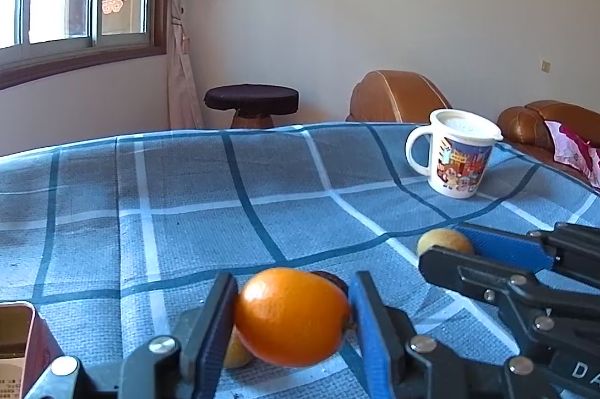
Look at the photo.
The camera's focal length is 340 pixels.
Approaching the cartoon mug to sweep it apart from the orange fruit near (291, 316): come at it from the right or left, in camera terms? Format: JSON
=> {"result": "left"}
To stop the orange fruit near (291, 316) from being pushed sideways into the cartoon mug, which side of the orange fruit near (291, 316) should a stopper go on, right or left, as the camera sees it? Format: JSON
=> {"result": "right"}
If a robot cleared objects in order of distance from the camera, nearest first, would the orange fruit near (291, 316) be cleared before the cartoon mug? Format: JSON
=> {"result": "yes"}
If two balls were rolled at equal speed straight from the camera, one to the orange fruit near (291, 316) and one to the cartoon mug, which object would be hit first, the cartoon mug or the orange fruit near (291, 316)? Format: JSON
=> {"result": "the orange fruit"}
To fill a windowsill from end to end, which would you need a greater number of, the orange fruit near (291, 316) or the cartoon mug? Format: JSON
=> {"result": "the orange fruit"}
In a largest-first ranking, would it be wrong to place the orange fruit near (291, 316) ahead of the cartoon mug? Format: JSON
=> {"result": "yes"}
